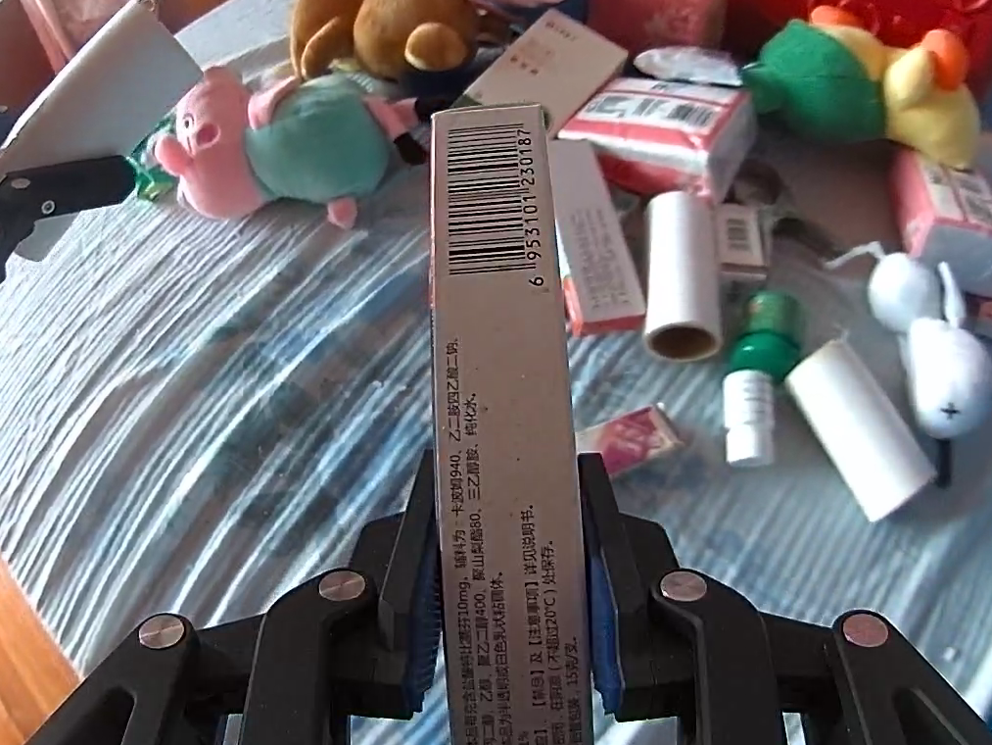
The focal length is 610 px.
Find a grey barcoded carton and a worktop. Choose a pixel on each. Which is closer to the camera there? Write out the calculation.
Grey barcoded carton: at (505, 427), depth ≈ 9.9 cm
Worktop: at (212, 387), depth ≈ 36.5 cm
Depths: 9.9 < 36.5
Closer to the camera: grey barcoded carton
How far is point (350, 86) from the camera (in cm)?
41.1
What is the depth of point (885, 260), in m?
0.334
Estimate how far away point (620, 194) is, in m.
0.404
